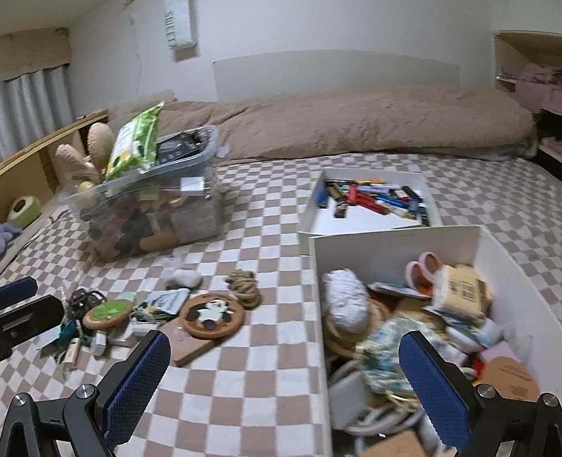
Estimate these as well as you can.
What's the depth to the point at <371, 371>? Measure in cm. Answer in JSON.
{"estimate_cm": 19.2}
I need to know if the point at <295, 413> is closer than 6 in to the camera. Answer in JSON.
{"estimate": false}
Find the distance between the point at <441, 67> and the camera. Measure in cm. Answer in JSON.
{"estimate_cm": 95.5}
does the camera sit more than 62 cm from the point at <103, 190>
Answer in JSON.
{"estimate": false}
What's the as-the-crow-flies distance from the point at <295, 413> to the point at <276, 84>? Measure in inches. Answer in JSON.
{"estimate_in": 47.0}
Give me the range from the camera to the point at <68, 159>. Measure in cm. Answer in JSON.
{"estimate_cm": 43.2}
